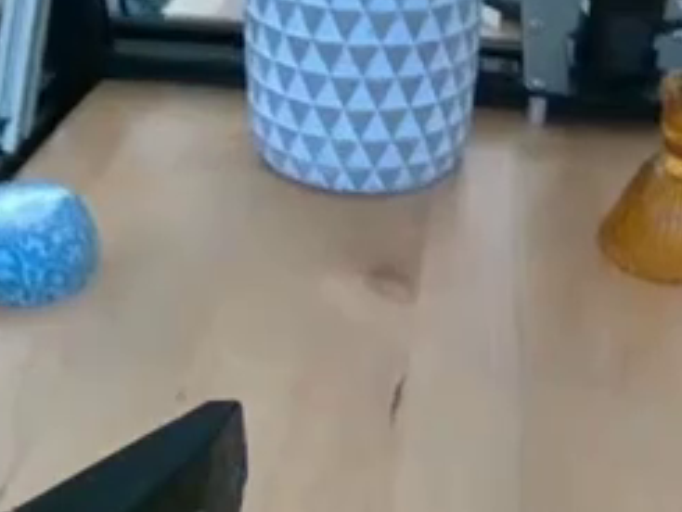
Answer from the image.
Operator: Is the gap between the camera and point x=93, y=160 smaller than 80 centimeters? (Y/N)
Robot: Y
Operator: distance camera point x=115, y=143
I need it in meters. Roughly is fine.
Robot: about 0.56 meters
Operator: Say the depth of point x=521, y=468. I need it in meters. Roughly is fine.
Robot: about 0.34 meters
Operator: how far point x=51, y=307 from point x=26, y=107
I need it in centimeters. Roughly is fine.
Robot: about 18 centimeters
